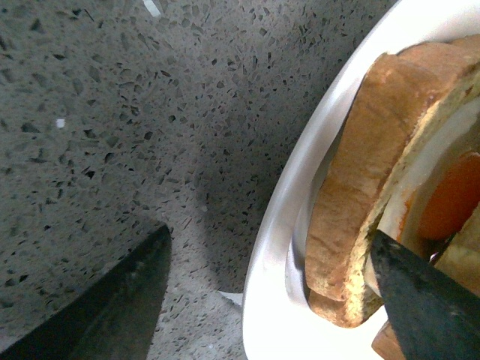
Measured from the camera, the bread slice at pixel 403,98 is 0.073m away.
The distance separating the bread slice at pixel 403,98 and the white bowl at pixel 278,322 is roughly 0.090m.
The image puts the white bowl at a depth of 0.117m.
